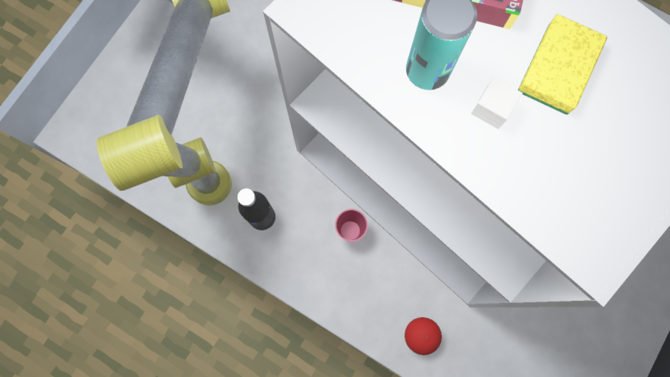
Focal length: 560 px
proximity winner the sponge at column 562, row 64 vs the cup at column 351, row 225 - The sponge.
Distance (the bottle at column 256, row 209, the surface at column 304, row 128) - 20.3 centimetres.
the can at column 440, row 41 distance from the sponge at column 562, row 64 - 18.7 centimetres.
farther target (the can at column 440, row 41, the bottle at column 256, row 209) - The bottle.
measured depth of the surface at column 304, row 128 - 116.0 centimetres.
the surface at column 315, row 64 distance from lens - 93.6 centimetres.
